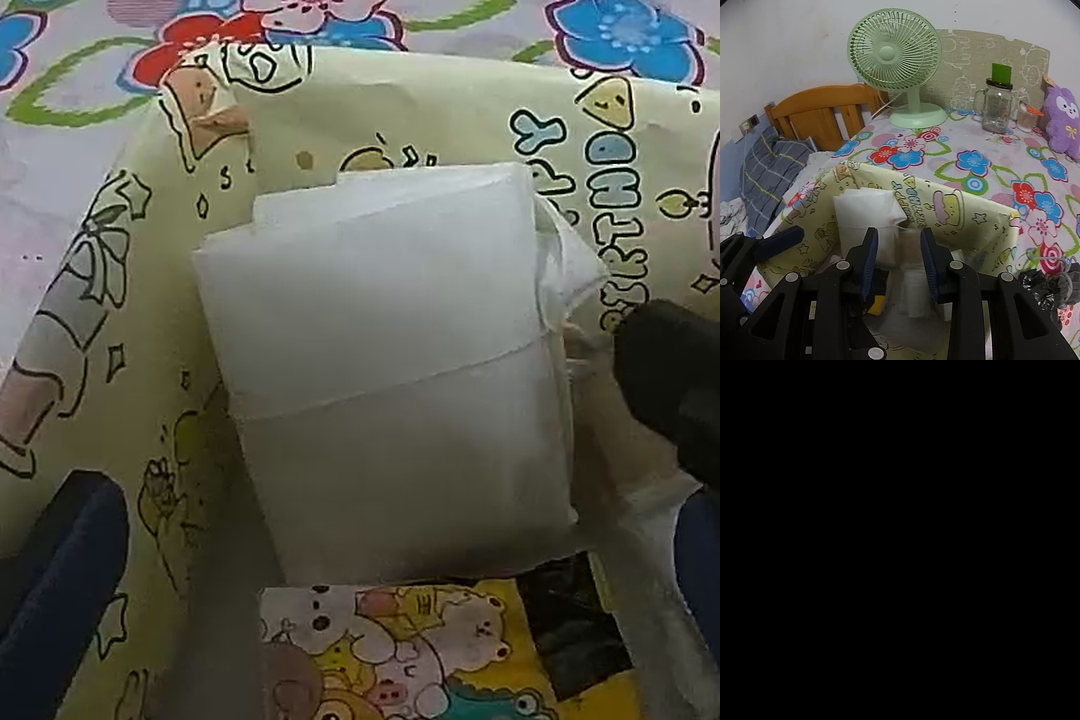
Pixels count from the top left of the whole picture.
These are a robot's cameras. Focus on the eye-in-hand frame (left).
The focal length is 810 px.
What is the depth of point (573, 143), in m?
0.167
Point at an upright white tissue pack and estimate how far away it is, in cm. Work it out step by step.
Location: (400, 360)
Endpoints: (226, 392), (567, 361)
Apparent size = √((567 - 226)² + (392 - 361)²) = 342 px
Actual size ≈ 7.0 cm
Depth = focal length × actual size / apparent size = 810 × 7.0 / 342 = 16.6 cm
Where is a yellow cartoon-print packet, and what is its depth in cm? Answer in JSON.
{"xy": [454, 715], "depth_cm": 13.8}
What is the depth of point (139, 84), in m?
0.324
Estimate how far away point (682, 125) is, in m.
0.161
